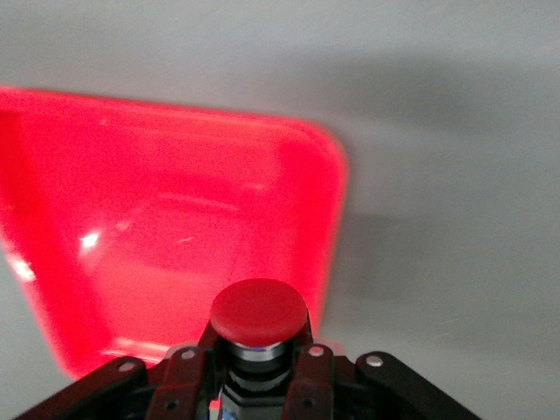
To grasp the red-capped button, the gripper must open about 4 centimetres.
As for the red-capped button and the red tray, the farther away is the red tray.
